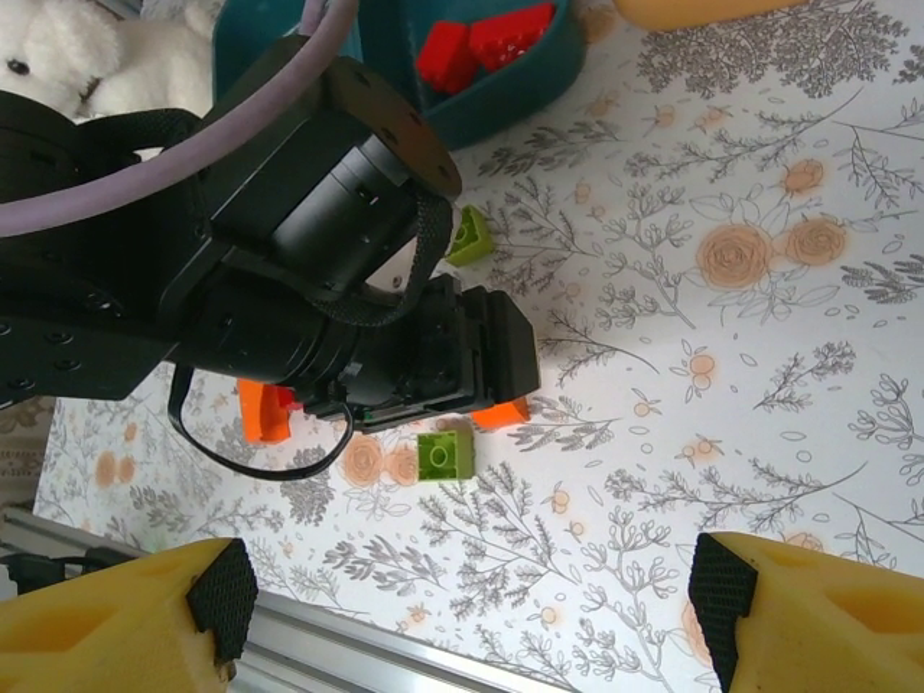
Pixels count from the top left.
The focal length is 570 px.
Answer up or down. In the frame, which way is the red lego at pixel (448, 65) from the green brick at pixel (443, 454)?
up
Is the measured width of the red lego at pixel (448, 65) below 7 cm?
Yep.
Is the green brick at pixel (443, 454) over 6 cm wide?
Nope.
